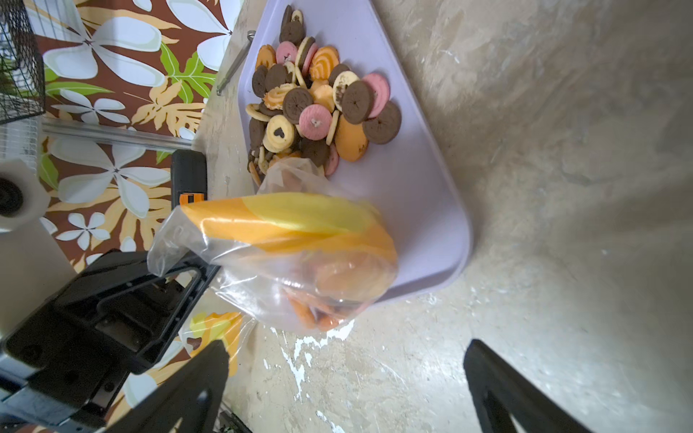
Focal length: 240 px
| fingertips to the tray located at 400,176 along approach axis | 0.115 m. |
| fingertip plane to the ziploc bag located at 299,245 | 0.052 m. |
| the ziploc bag located at 299,245 horizontal side vs hand | Left. |
| the tray located at 400,176 lateral side relative to the gripper | Right. |
| Cam view up-or-down from the gripper's centerline for the ziploc bag located at 299,245 | Up. |
